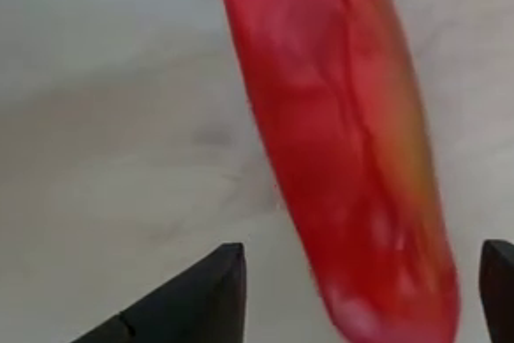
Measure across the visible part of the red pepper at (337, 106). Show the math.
Physical size ≈ 3.2 cm
Opposite edges: (259, 132), (416, 81)
Size in the image = √((416 - 259)² + (132 - 81)²) = 165 px
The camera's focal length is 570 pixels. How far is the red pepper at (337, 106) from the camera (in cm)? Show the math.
Distance from the camera = focal length · physical size / size in the image = 570 · 3.2 / 165 = 11.1 cm
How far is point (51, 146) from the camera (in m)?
0.135
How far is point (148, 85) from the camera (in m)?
0.134
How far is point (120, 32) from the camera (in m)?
0.134
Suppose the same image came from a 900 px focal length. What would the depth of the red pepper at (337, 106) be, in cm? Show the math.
Distance from the camera = focal length · physical size / size in the image = 900 · 3.2 / 165 = 17.5 cm
